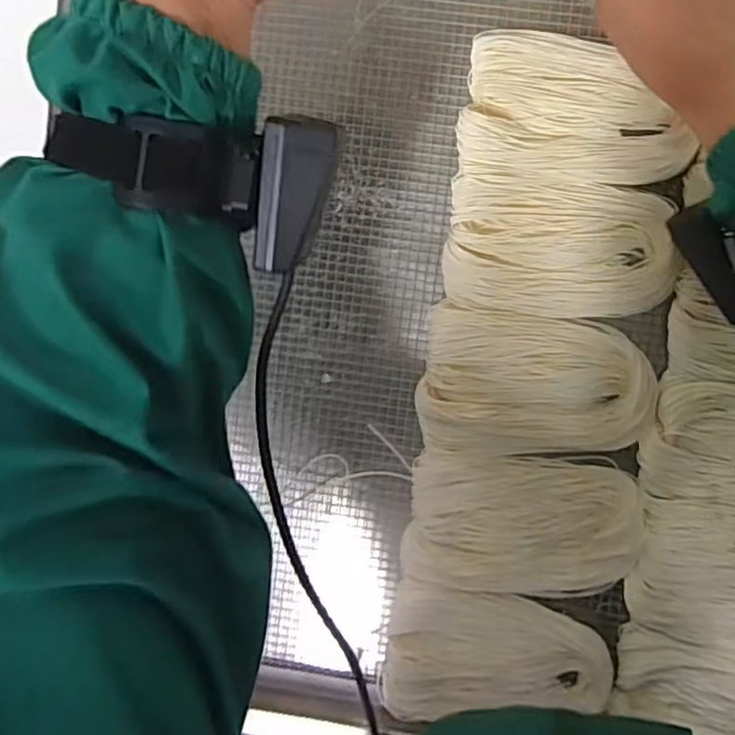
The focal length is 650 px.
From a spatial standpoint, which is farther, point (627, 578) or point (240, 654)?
point (627, 578)

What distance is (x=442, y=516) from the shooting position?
0.430m

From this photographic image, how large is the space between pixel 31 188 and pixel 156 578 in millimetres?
153

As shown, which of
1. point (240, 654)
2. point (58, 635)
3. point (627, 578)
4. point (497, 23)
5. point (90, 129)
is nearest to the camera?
point (58, 635)

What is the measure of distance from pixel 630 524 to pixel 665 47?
0.922 feet

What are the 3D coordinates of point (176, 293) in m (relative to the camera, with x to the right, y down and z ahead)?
(-0.075, -0.032, 0.275)

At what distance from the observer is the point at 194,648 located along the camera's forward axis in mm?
280

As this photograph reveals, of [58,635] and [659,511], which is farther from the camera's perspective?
[659,511]

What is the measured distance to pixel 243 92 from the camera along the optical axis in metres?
0.274

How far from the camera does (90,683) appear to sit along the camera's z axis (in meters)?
0.239

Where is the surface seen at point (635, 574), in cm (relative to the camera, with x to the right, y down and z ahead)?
(17.0, 12.7, 41.1)

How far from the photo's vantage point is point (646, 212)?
36.0 cm

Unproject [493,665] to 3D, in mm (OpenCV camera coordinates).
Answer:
(85, 187, 447)

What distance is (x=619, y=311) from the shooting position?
0.380 m

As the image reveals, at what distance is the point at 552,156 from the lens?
361mm

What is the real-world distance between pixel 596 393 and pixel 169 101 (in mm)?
283

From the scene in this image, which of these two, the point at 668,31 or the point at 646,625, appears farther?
the point at 646,625

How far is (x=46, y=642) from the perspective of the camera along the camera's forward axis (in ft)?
0.793

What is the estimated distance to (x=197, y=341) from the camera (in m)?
0.289

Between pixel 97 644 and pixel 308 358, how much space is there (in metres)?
0.227

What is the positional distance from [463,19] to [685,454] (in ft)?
1.002

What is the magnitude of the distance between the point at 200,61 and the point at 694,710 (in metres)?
0.463

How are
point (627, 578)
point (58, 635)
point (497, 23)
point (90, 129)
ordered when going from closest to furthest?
point (58, 635), point (90, 129), point (497, 23), point (627, 578)
